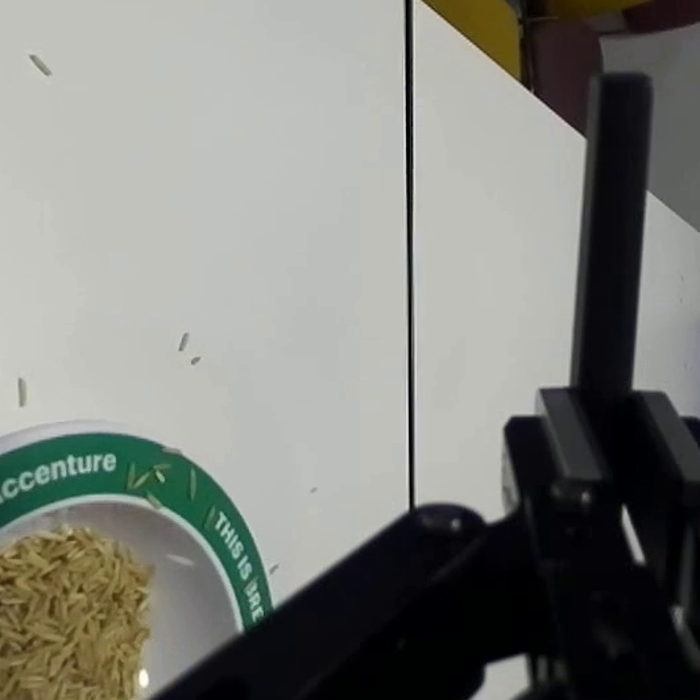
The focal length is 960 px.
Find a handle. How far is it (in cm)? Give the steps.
Position in the image: (614, 236)
Edges: (601, 399), (623, 73)
Span in the image = sqrt((623 - 601)^2 + (399 - 73)^2) = 327 px
Physical span ≈ 5.4 cm
Depth = focal length * physical span / span in the image = 960 * 5.4 / 327 = 15.9 cm
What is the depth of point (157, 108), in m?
0.342
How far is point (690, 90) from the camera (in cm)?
185.5
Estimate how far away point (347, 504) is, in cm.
45.8
